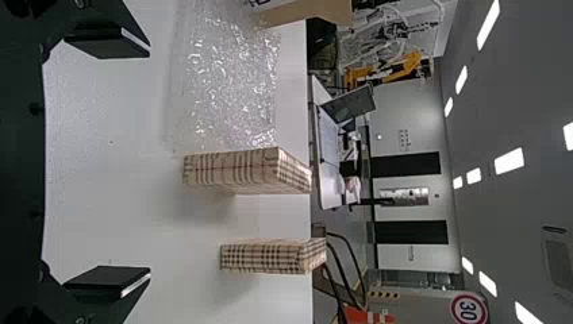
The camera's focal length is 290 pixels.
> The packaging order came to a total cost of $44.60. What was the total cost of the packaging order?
The packaging order cost $44.60 in total.
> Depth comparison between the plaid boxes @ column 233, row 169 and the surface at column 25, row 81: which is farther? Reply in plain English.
Depth comparison of the plaid boxes @ column 233, row 169 and the surface at column 25, row 81: the farther is the plaid boxes @ column 233, row 169.
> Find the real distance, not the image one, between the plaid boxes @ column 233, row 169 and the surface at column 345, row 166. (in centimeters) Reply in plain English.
In the real scene, the plaid boxes @ column 233, row 169 and the surface at column 345, row 166 are separated by 138.6 cm, point to point.
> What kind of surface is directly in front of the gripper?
A white tabletop
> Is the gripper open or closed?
Open
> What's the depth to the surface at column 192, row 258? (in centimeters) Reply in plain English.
Seen from the camera, the surface at column 192, row 258 lies at a depth of 29.6 cm.
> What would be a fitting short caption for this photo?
Two plaid boxes on a white table
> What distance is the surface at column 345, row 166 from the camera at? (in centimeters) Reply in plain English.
The camera sees the surface at column 345, row 166 at a depth of 161.1 cm.
